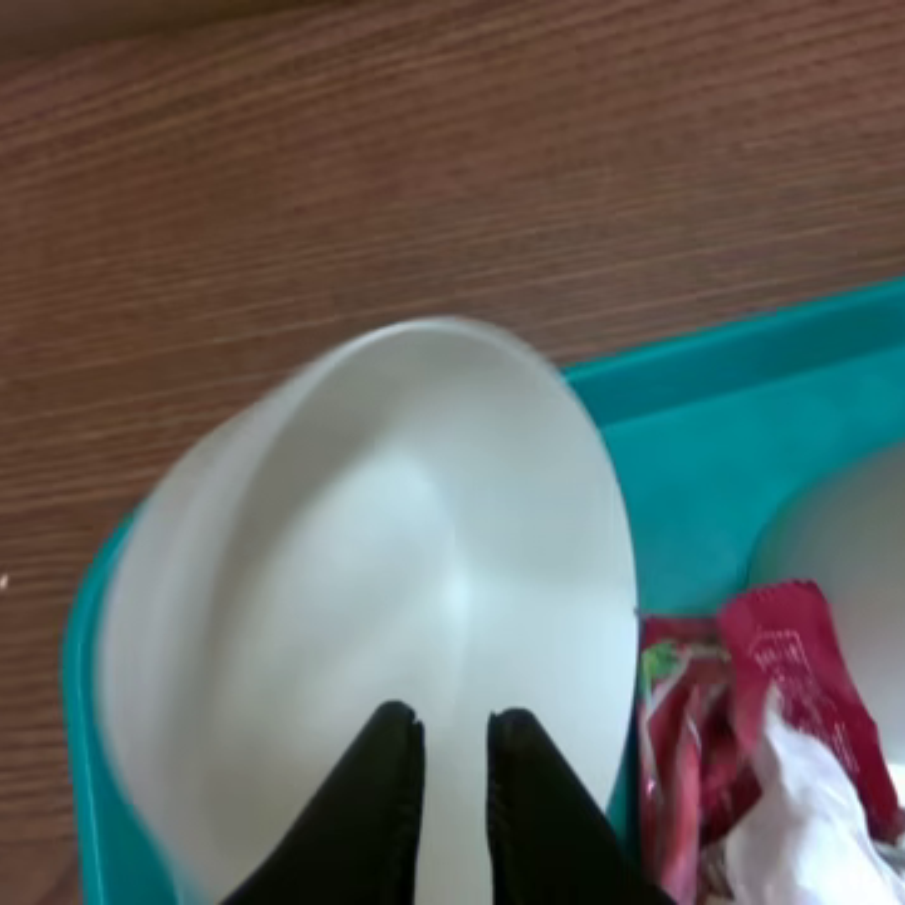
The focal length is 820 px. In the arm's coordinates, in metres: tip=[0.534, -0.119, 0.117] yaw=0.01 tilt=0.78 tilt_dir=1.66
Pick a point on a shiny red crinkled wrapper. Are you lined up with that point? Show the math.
Shiny red crinkled wrapper: pixel (742, 652)
Spot straight below the gripper: (489, 733)
Offset right in the picture: about 0.053 m
Offset up in the picture: about 0.015 m
Picture right, in the arm's axes = (cos(yaw), sin(yaw)) = (cos(0.01), sin(0.01)) = (1.000, 0.010)
Picture up, in the arm's axes = (-sin(yaw), cos(yaw)) = (-0.010, 1.000)
Move = offset right * picture right + offset up * picture up = 0.053 * (1.000, 0.010) + 0.015 * (-0.010, 1.000) = (0.053, 0.016) m
Target = tip + move = (0.534, -0.119) + (0.053, 0.016) = (0.587, -0.103) m
Length of the move = sqrt(0.053^2 + 0.016^2) = 0.055 m
Lined up (within 0.02 m)? 0.055 >= 0.02, so no
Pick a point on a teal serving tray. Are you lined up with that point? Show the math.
Teal serving tray: pixel (742, 405)
Spot straight below the gripper: (489, 733)
Offset right in the picture: about 0.069 m
Offset up in the picture: about 0.084 m
Picture right, in the arm's axes = (cos(yaw), sin(yaw)) = (cos(0.01), sin(0.01)) = (1.000, 0.010)
Picture up, in the arm's axes = (-sin(yaw), cos(yaw)) = (-0.010, 1.000)
Move = offset right * picture right + offset up * picture up = 0.069 * (1.000, 0.010) + 0.084 * (-0.010, 1.000) = (0.068, 0.085) m
Target = tip + move = (0.534, -0.119) + (0.068, 0.085) = (0.602, -0.034) m
Length of the move = sqrt(0.068^2 + 0.085^2) = 0.109 m
Lined up (within 0.02 m)? 0.109 >= 0.02, so no
